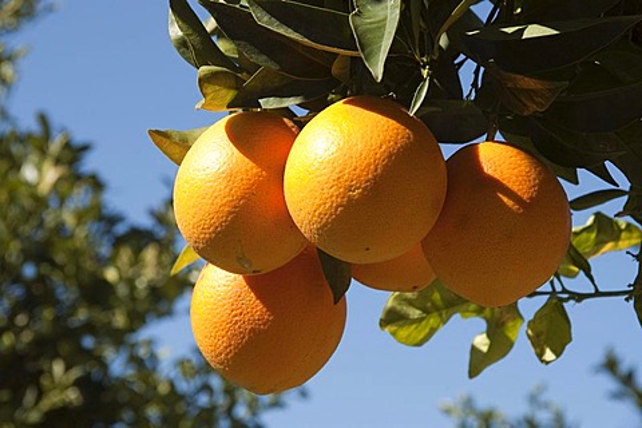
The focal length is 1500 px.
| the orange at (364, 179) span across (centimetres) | 7.6 |
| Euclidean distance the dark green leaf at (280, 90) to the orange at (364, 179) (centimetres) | 8.6 |
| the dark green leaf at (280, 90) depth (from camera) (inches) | 29.3 |
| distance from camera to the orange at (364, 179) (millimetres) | 685 |
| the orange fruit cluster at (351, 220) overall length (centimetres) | 17.5 |
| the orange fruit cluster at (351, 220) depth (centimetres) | 68.1 |
